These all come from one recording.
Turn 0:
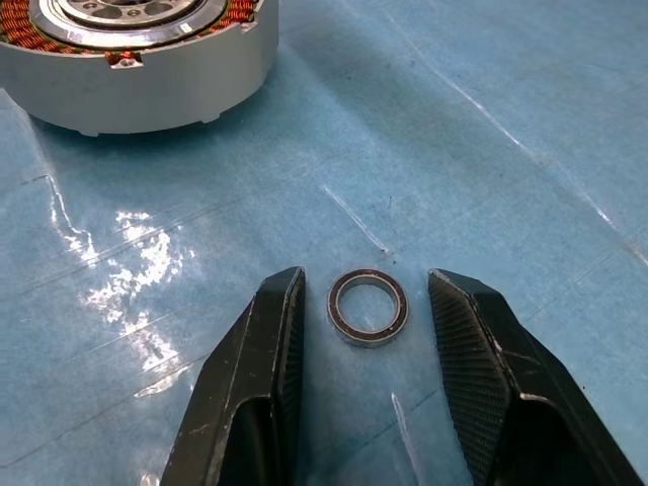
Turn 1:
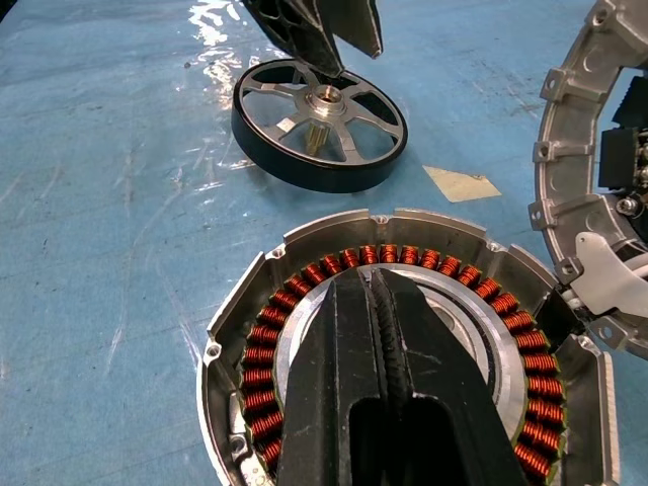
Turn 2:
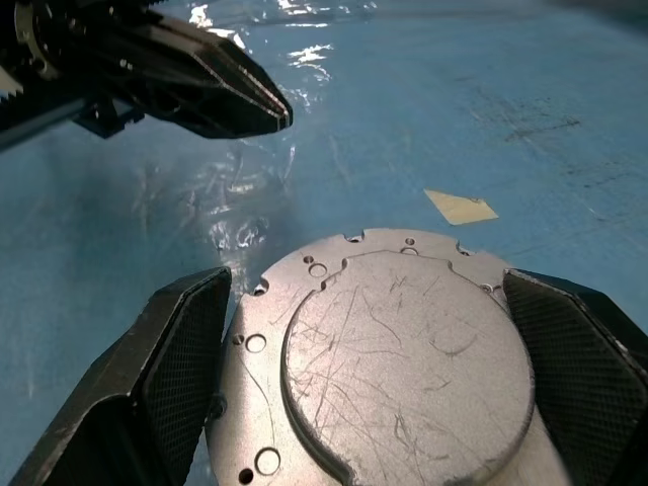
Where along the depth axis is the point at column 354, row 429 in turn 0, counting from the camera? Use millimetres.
Roughly 89mm

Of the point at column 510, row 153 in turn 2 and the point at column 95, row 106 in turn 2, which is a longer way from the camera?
The point at column 510, row 153 in turn 2

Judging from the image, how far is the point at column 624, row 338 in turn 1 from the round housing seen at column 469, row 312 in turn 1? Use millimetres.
Roughly 34mm

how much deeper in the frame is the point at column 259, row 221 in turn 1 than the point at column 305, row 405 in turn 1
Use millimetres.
Roughly 120mm

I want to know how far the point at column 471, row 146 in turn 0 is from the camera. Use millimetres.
Roughly 144mm

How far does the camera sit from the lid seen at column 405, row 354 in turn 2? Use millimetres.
Roughly 81mm

